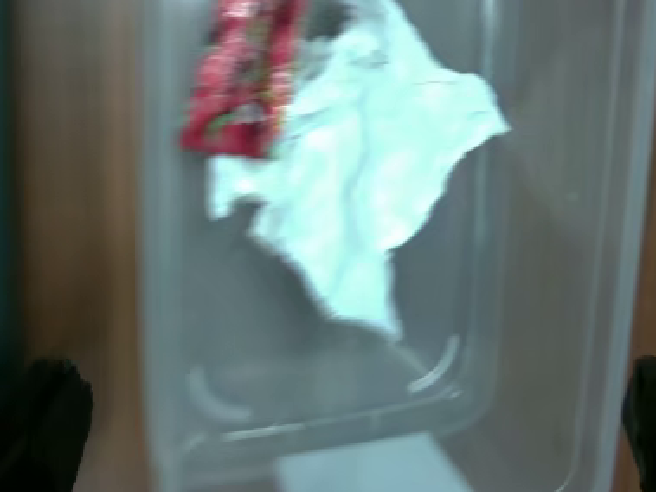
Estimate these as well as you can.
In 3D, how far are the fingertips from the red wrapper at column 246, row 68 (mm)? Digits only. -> 176
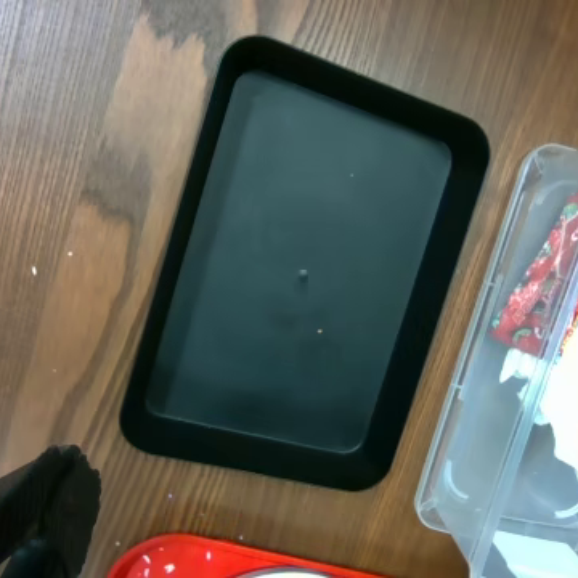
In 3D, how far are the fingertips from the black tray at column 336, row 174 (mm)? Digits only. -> 298
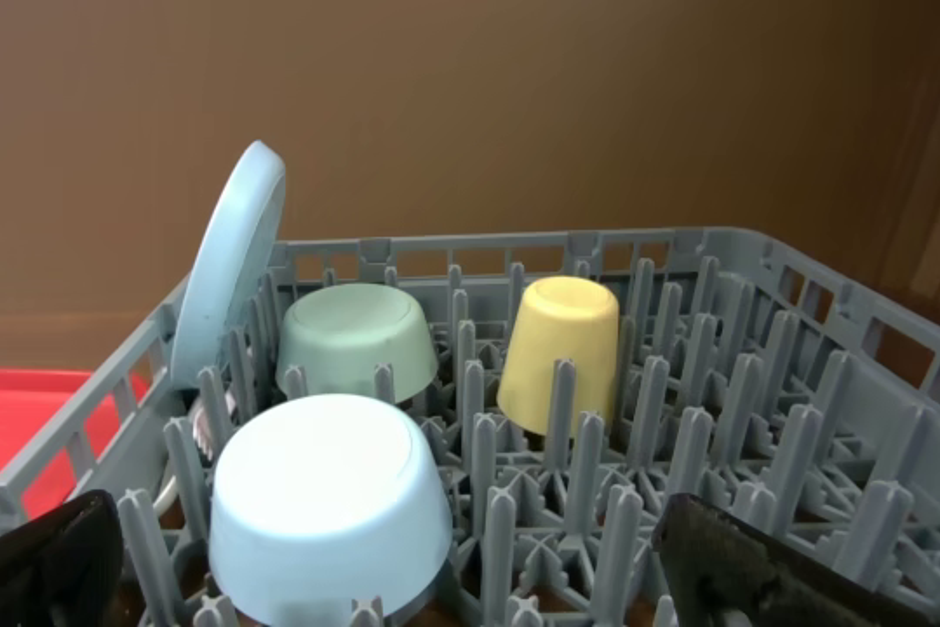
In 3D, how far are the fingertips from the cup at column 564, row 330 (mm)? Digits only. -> 259
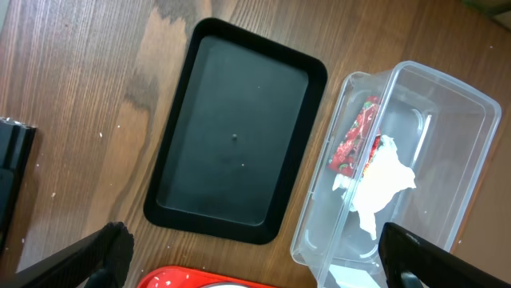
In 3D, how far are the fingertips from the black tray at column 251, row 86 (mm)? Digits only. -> 303
